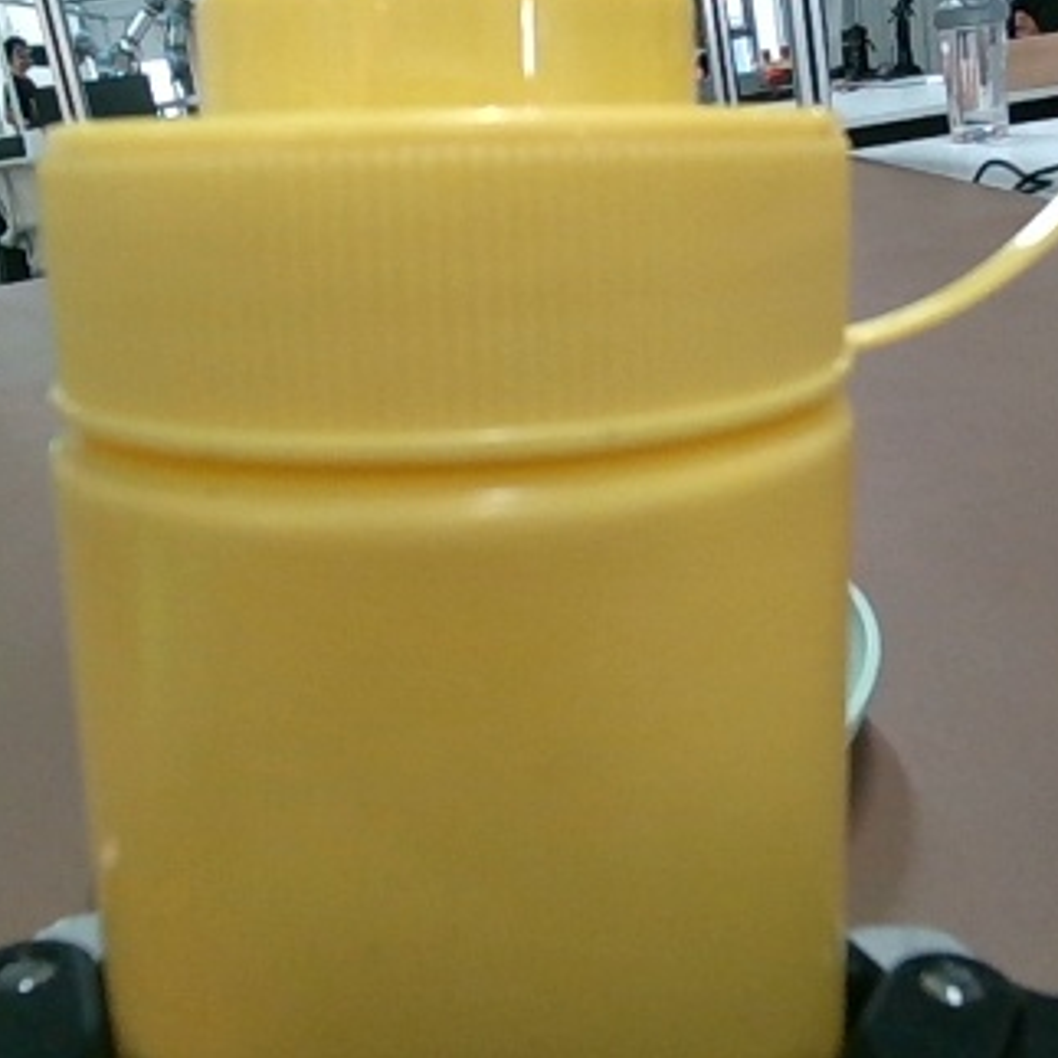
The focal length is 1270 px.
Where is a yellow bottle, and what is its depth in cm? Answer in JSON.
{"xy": [453, 463], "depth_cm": 7.5}
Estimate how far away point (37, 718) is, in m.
0.398
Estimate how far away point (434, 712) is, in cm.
7.6
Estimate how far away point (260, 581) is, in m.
0.076
